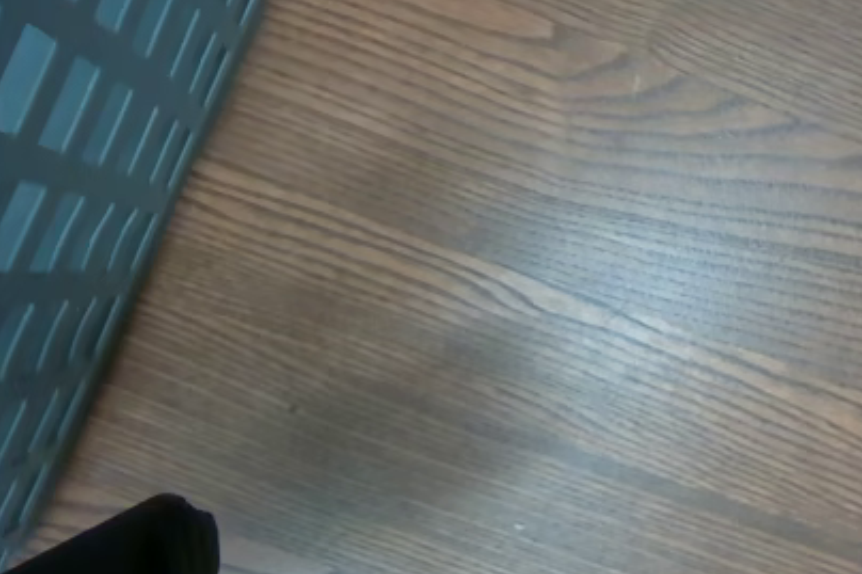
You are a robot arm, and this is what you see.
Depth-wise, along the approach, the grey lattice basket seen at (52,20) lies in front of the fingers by 10.8 cm.
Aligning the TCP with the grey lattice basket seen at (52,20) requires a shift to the left.
